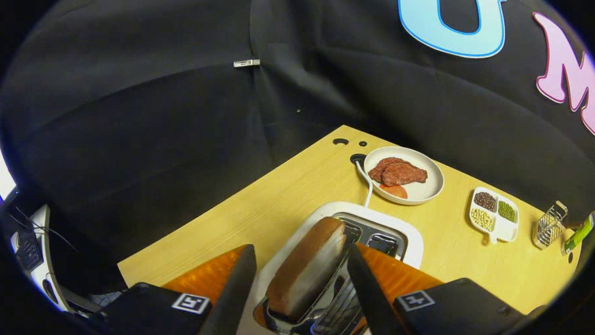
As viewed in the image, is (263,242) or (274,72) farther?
(274,72)

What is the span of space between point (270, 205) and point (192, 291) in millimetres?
344

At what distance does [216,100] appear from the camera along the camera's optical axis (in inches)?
24.71

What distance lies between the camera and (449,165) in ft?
1.757

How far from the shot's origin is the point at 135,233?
0.568 m

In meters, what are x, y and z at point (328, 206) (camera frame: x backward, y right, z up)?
(-0.207, 0.030, -0.044)

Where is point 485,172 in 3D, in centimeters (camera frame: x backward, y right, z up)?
(-45.8, 55.4, -2.3)

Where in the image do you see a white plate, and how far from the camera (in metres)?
(434, 185), 0.430 metres

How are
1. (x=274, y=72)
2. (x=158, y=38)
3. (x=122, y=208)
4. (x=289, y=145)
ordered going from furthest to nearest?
(x=289, y=145) > (x=274, y=72) > (x=122, y=208) > (x=158, y=38)

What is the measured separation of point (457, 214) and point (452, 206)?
0.084 ft

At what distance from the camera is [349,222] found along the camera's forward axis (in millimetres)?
191

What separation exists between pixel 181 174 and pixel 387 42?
77.7 cm

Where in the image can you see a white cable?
(368,197)

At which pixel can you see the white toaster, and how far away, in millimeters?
(404, 239), 170 millimeters

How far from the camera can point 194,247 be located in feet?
1.088

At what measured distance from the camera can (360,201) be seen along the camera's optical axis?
1.368 feet

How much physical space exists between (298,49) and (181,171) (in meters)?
0.613

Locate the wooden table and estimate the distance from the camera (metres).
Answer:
(272, 199), 0.432 metres

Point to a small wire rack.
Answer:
(549, 225)

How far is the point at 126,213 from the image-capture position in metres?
0.527

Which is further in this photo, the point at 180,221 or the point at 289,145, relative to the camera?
the point at 289,145

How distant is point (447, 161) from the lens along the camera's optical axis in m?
0.537
